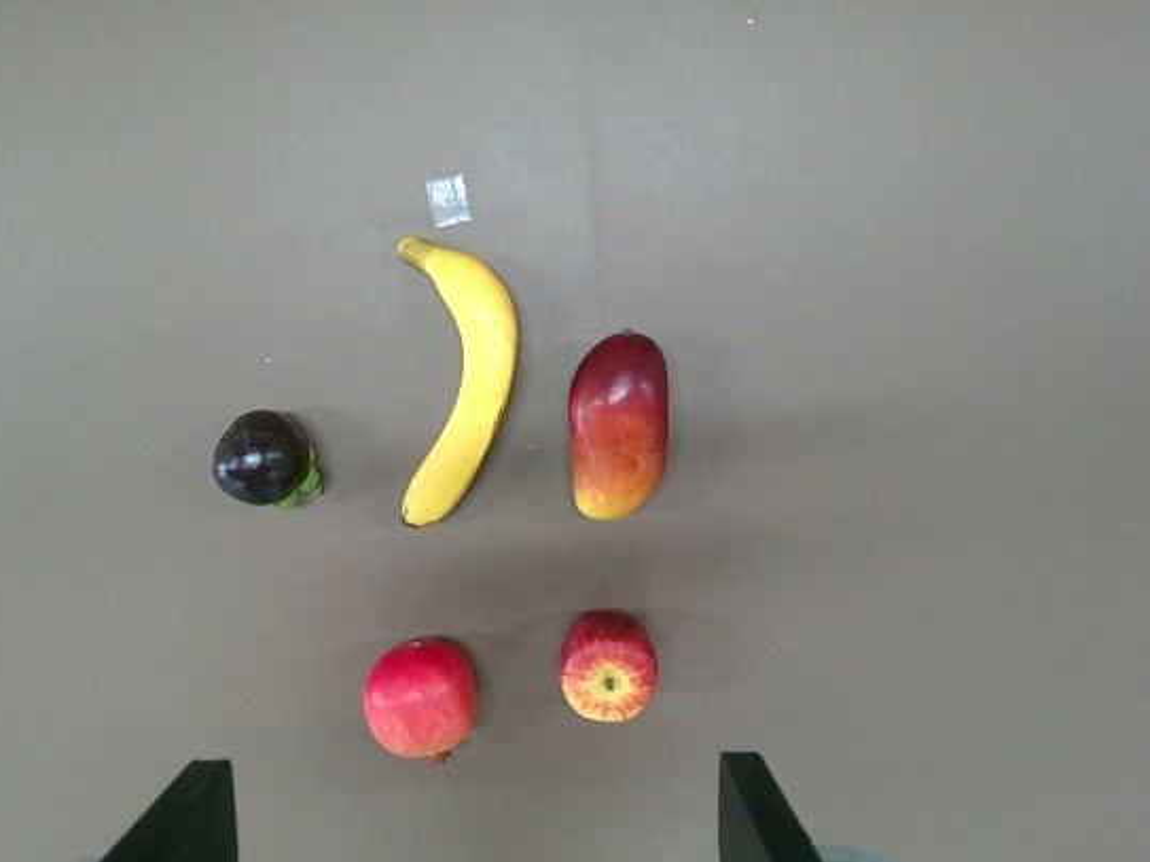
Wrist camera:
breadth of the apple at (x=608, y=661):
6.3 centimetres.
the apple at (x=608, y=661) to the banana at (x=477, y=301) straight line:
24.4 centimetres.
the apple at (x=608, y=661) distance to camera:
52.7 centimetres.
